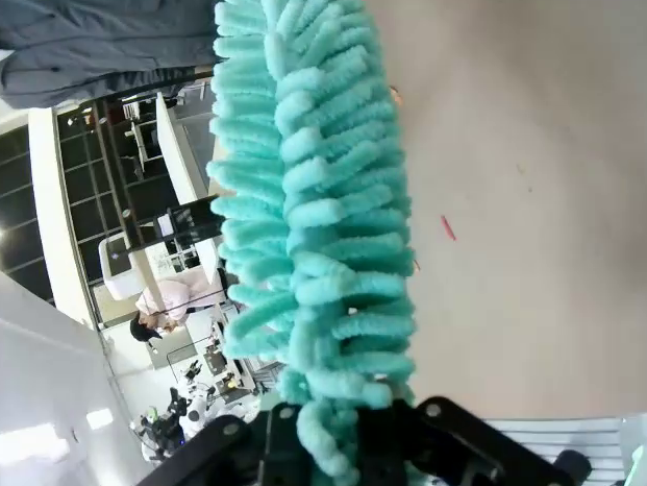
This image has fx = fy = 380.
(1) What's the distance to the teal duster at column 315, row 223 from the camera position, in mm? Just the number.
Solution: 109
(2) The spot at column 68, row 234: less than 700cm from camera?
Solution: Yes.
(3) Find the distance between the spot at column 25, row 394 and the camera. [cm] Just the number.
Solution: 215.5
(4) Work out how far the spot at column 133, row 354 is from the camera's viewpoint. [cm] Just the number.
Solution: 513.8
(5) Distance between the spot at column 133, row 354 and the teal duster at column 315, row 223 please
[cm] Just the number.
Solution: 607.1
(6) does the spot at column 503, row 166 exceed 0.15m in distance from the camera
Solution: Yes.
